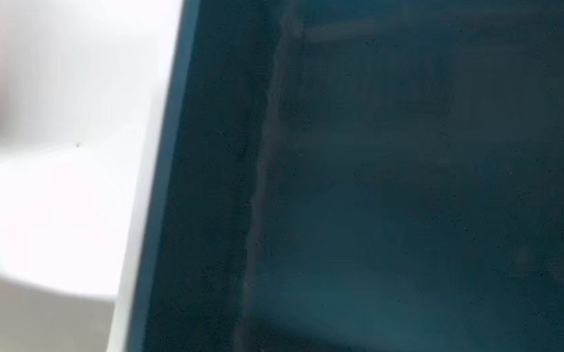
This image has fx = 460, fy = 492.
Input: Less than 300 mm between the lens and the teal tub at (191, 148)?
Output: Yep
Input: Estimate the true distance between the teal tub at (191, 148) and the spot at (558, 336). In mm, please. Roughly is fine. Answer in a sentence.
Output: The actual distance between the teal tub at (191, 148) and the spot at (558, 336) is close to 128 mm.
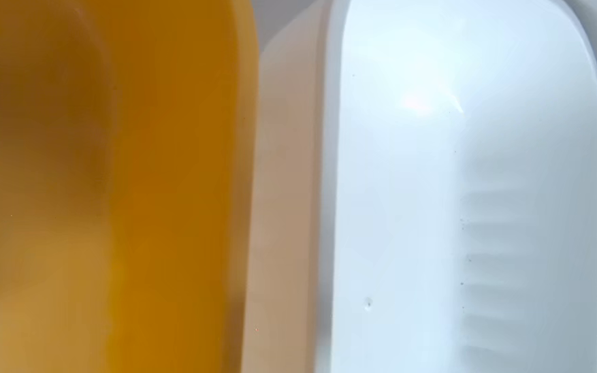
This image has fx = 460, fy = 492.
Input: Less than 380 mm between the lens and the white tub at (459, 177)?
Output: Yep
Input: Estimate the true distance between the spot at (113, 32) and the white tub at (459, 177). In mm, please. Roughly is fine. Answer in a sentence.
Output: The actual distance between the spot at (113, 32) and the white tub at (459, 177) is close to 186 mm.
